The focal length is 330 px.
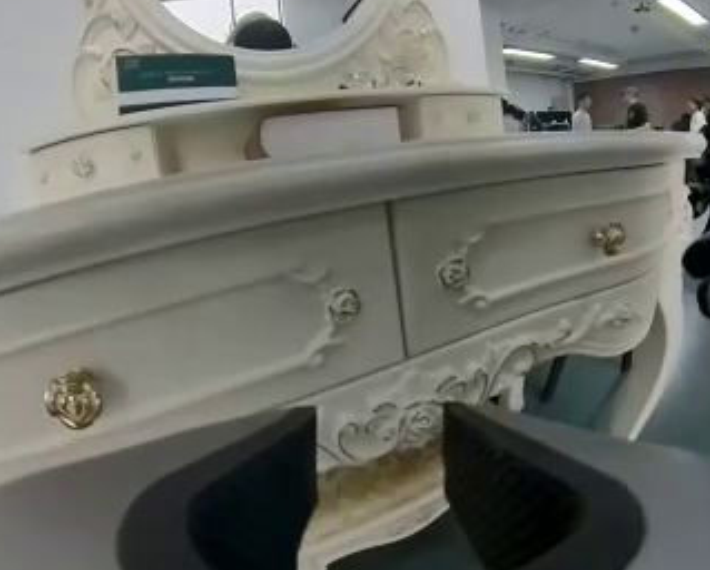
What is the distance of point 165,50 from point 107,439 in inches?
19.24

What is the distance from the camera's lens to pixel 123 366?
0.525 ft

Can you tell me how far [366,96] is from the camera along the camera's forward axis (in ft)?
1.33

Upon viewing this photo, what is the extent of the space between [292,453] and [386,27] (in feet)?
2.05

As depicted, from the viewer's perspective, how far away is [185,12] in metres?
0.38

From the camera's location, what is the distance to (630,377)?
45.2cm

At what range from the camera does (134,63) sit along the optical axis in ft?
0.97

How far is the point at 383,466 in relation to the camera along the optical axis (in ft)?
1.18

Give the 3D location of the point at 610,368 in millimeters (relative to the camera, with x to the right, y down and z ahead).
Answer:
(807, 286, 892)

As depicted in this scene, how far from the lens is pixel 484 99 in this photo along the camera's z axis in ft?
1.53

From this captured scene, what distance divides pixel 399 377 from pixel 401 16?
591mm

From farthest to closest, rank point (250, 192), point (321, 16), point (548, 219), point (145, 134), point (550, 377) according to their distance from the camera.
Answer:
1. point (550, 377)
2. point (321, 16)
3. point (145, 134)
4. point (548, 219)
5. point (250, 192)

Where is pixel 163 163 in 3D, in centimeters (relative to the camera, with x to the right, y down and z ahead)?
(-23.7, -14.4, 36.6)

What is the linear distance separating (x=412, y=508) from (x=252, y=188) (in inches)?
14.45

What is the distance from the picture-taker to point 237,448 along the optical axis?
0.07m

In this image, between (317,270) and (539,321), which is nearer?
(317,270)

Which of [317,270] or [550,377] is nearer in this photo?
[317,270]

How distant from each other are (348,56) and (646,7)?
489.3 cm

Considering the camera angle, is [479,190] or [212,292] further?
[479,190]

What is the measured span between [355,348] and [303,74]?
0.44m

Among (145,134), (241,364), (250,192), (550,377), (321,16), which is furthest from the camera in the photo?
(550,377)

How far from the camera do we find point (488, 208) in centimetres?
22.2

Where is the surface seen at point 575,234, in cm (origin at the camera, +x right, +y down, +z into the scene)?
(19.0, -4.0, 25.2)
